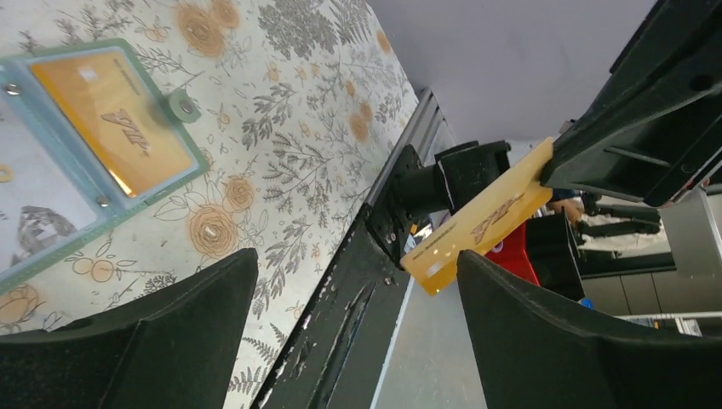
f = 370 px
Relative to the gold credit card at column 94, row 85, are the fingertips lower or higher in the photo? In the photo, the fingertips appear lower than the gold credit card at column 94, row 85.
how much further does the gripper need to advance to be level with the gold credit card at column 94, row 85 117 mm along the approach axis.
